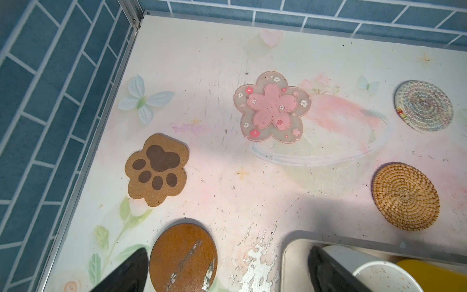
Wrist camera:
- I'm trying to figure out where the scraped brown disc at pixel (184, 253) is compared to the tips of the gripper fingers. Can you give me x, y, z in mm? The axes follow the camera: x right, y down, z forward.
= [-73, 101, 171]
